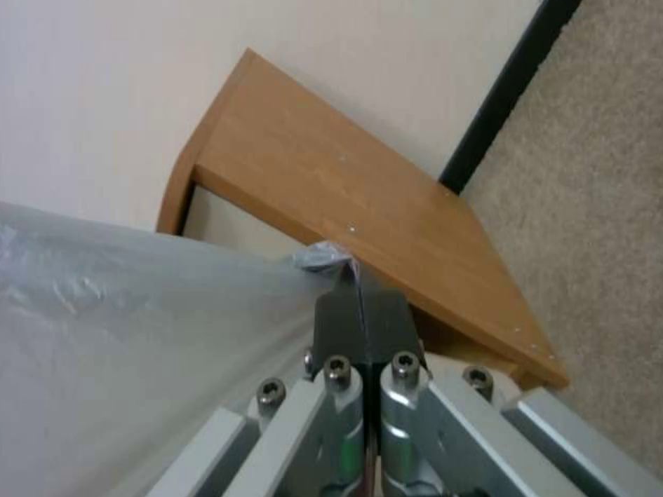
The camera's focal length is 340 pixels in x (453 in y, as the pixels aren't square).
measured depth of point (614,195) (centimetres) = 41.8
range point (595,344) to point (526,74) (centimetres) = 38.4
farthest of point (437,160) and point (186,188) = point (437,160)
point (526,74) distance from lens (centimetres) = 60.3
